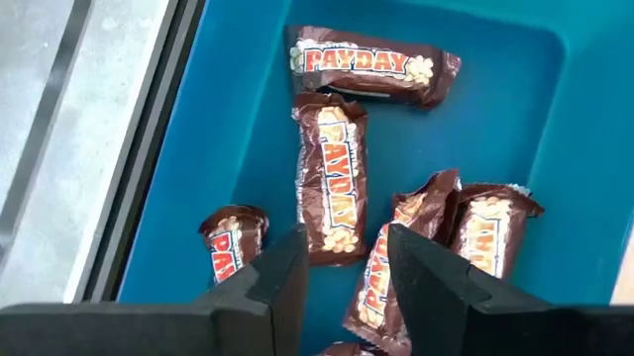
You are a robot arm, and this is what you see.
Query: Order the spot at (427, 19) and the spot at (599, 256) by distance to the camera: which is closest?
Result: The closer one is the spot at (599, 256).
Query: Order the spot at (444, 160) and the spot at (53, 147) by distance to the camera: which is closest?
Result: The closer one is the spot at (444, 160).
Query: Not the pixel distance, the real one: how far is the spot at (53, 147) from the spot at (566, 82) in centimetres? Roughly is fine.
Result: Close to 138 cm.
